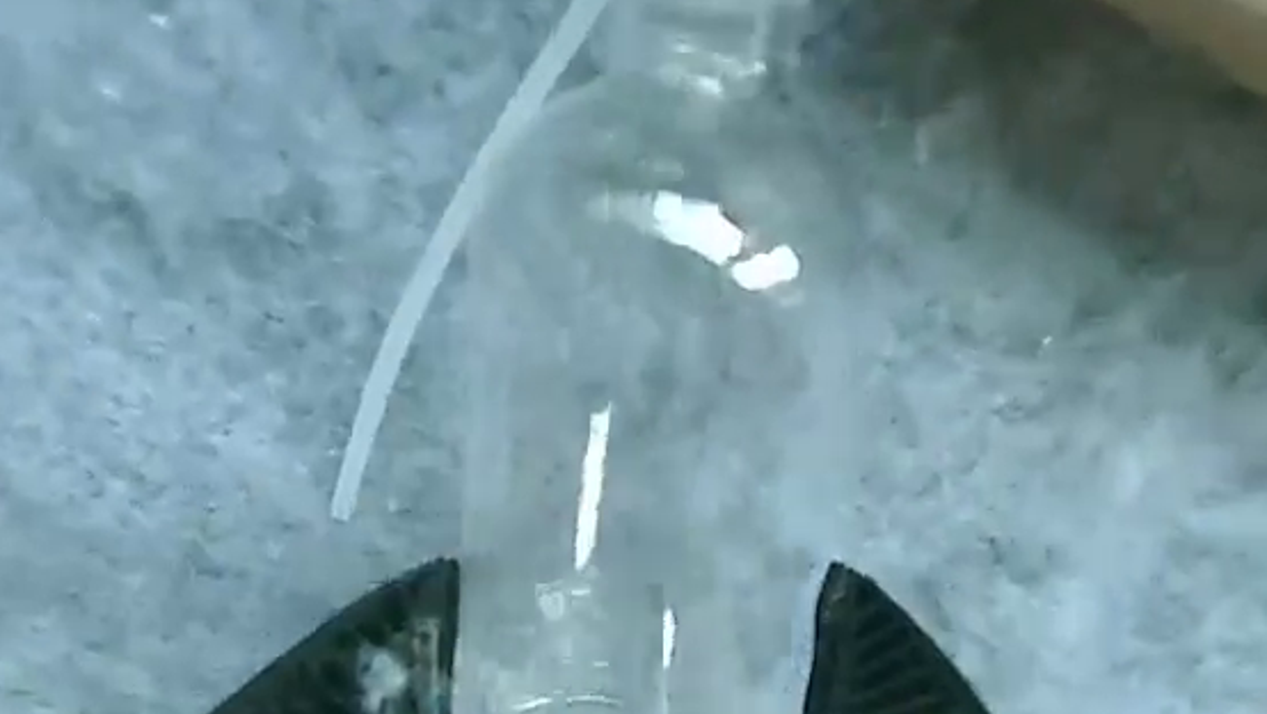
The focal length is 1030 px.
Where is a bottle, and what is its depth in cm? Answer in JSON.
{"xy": [655, 241], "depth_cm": 12.6}
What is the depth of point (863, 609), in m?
0.12
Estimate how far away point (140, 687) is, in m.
0.16
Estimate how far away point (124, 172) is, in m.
0.12
